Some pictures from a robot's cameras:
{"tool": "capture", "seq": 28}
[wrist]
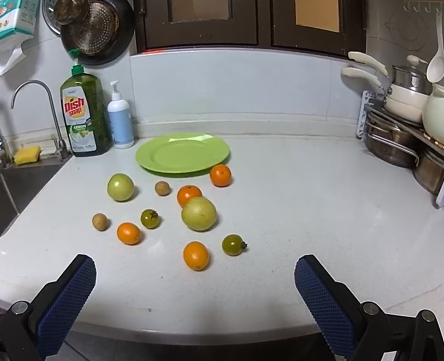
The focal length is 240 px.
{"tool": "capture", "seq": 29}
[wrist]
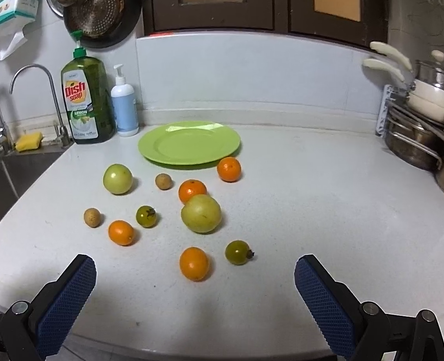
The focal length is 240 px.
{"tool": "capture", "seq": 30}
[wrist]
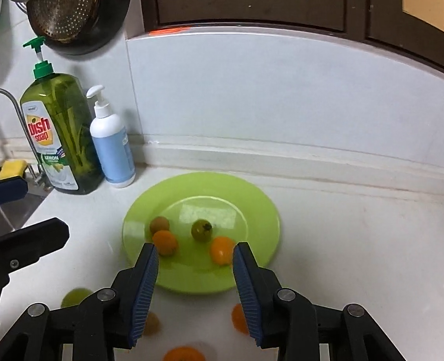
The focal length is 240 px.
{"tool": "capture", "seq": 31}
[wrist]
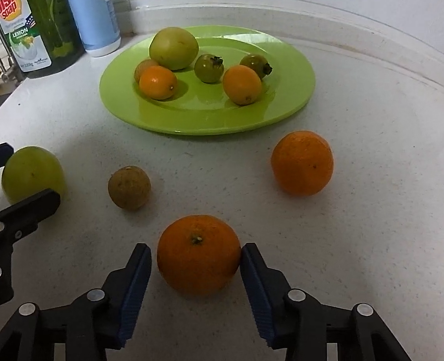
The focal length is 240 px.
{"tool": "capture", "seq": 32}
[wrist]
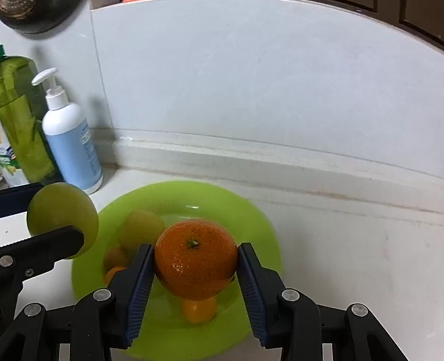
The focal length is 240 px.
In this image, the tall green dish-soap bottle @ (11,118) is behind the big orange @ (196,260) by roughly 0.108 m.
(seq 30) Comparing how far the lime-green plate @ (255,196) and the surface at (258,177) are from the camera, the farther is the surface at (258,177).
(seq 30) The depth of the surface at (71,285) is 0.257 m.
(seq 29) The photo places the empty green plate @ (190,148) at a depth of 0.516 m.
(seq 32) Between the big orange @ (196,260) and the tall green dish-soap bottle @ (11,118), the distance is 0.294 m.
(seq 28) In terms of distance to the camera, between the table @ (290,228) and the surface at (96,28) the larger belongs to the surface at (96,28).
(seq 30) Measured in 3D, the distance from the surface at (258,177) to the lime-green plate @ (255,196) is 0.076 m.
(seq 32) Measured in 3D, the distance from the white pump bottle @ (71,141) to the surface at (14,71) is 0.127 m.
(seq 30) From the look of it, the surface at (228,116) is 0.403 m from the camera.
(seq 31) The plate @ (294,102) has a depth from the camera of 0.189 m.
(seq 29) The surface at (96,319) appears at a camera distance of 0.196 m.
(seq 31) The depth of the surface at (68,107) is 0.223 m.
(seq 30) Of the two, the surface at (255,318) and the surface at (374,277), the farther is the surface at (374,277).
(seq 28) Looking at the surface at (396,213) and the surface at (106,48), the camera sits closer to the surface at (396,213).
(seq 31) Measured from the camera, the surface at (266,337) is 0.071 m away.
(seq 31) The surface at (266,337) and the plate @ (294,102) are 0.173 m apart.
